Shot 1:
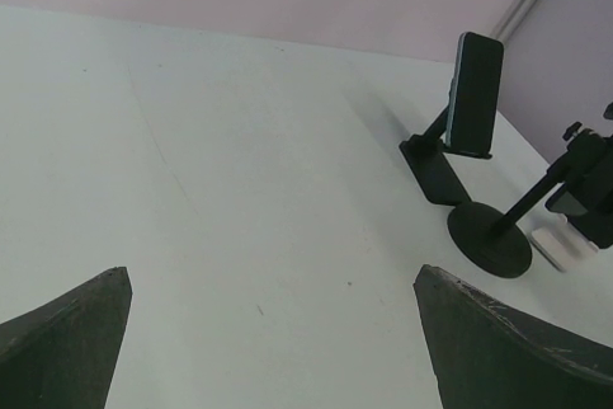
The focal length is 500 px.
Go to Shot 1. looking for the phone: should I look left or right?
Right.
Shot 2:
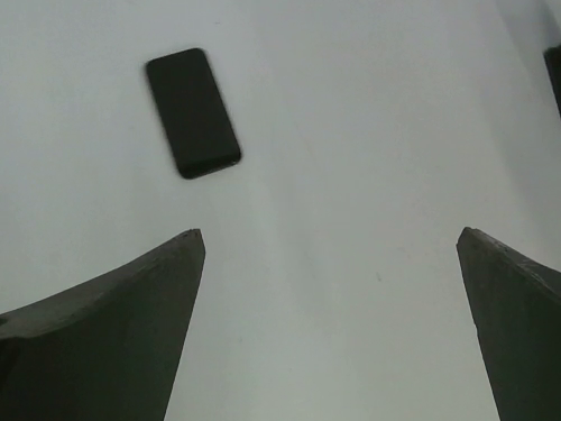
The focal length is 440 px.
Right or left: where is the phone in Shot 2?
Left.
